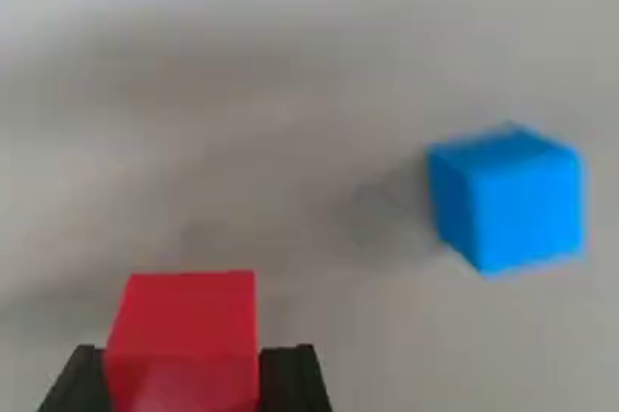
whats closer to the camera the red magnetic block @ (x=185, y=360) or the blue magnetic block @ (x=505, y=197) The red magnetic block, by the look of it.
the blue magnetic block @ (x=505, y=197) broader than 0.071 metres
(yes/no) no
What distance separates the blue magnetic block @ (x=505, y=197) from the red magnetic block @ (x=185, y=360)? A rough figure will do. About 5 inches, straight-line.
